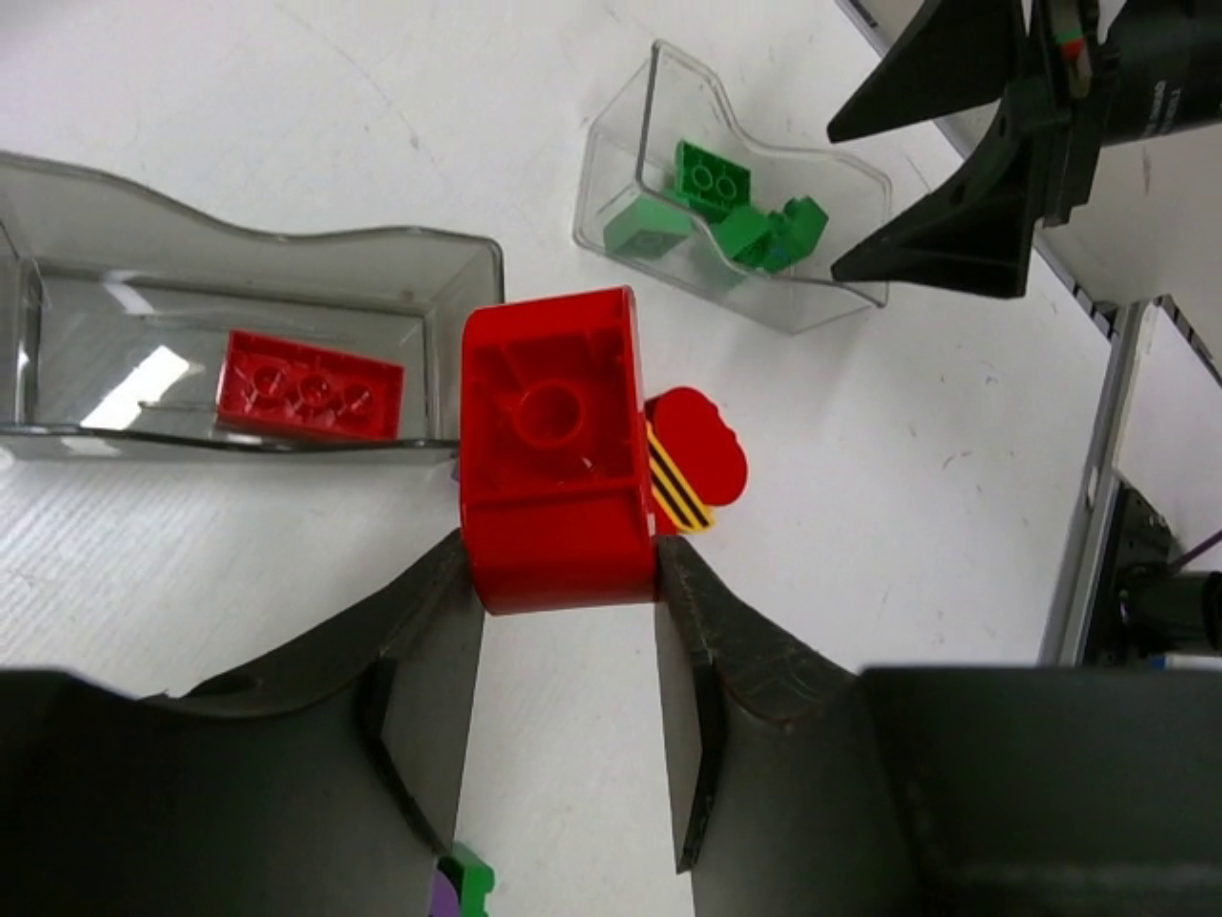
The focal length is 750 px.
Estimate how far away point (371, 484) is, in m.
0.310
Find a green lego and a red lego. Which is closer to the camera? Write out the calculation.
Green lego: pixel (711, 182), depth ≈ 39.9 cm
Red lego: pixel (281, 386), depth ≈ 27.8 cm
Depths: 27.8 < 39.9
Closer to the camera: red lego
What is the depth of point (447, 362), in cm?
32.5
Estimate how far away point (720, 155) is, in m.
0.417
